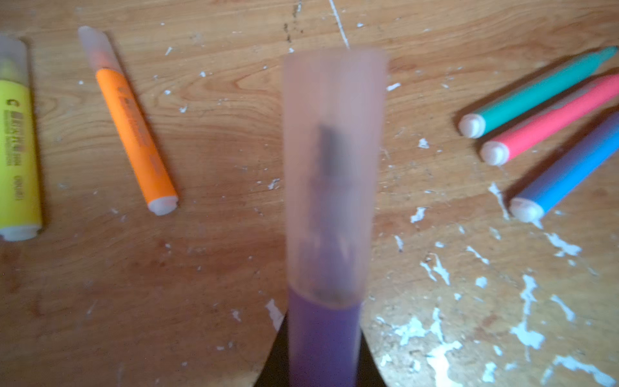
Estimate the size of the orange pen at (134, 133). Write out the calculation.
True size ≈ 13.7 cm
Edges: (92, 28), (167, 213)
Size in the image = √((167 - 92)² + (213 - 28)²) = 200 px
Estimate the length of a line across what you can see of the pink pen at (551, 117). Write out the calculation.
True size ≈ 1.5 cm
Edges: (546, 109), (558, 130)
Size in the image = √((558 - 546)² + (130 - 109)²) = 24 px
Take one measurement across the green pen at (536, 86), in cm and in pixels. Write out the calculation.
True size ≈ 1.5 cm
Edges: (533, 79), (544, 100)
Size in the image = √((544 - 533)² + (100 - 79)²) = 24 px
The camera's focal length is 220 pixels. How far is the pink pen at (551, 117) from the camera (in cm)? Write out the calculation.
Distance = focal length × true size / size in the image = 220 × 1.5 / 24 = 13.8 cm
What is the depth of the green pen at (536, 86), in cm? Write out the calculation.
Distance = focal length × true size / size in the image = 220 × 1.5 / 24 = 13.8 cm
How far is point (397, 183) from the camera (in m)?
0.140
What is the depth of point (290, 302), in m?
0.080
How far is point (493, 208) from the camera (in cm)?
13.7
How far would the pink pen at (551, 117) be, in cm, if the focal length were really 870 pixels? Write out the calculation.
Distance = focal length × true size / size in the image = 870 × 1.5 / 24 = 54.4 cm
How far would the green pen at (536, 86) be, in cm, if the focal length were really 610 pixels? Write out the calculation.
Distance = focal length × true size / size in the image = 610 × 1.5 / 24 = 38.1 cm
